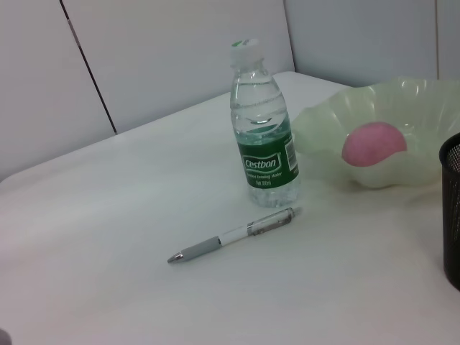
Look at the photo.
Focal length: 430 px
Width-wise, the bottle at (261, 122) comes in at 6 cm.
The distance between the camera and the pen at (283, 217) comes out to 46 cm.
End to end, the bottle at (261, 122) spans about 18 cm.
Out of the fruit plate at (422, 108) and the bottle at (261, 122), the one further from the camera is the fruit plate.
